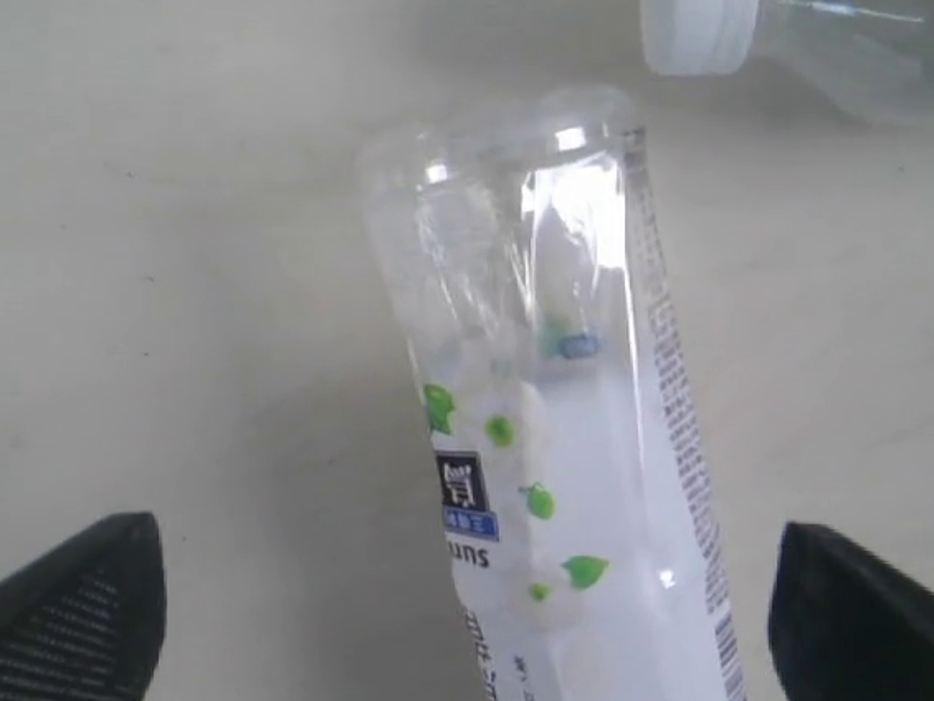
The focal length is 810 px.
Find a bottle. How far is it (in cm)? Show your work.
Location: (511, 222)
Edges: (440, 483), (697, 434)
Span in pixels = sqrt((697 - 440)**2 + (483 - 434)**2) = 262 px
Real span ~ 5.8 cm
Depth = focal length * real span / span in pixels = 810 * 5.8 / 262 = 17.9 cm
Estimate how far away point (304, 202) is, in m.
0.218
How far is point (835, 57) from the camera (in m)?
0.211
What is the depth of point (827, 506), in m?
0.229
